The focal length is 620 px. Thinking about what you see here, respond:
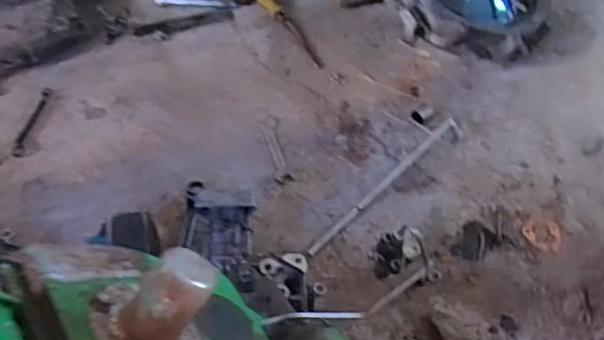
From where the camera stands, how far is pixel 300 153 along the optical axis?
3.126 feet

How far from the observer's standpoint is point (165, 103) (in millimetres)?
1025

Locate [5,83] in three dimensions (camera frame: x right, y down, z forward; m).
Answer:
(-0.496, -0.145, 1.040)

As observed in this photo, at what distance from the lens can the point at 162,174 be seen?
932 mm

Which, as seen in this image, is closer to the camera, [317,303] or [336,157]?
[317,303]

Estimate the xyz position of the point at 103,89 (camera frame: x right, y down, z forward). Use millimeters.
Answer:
(-333, -134, 1041)

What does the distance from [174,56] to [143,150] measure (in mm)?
215

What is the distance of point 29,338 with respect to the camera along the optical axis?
30.3 cm

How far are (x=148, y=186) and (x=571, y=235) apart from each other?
1.979 feet

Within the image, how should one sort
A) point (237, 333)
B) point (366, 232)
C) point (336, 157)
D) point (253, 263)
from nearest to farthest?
1. point (237, 333)
2. point (253, 263)
3. point (366, 232)
4. point (336, 157)

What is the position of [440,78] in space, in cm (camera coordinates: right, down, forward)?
(23.7, -15.7, 106.9)

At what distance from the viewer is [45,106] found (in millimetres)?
1012

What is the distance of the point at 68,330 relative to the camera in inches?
11.82

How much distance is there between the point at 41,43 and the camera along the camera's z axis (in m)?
1.049

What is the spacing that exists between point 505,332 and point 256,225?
346 millimetres

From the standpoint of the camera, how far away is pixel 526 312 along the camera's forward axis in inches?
30.98

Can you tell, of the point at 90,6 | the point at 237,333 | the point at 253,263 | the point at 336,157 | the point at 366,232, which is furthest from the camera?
the point at 90,6

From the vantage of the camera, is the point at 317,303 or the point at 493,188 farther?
the point at 493,188

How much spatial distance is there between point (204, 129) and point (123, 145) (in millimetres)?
127

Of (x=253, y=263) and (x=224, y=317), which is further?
(x=253, y=263)

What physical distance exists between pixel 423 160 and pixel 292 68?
295 millimetres

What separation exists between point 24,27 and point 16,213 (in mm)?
348

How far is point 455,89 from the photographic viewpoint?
41.22 inches
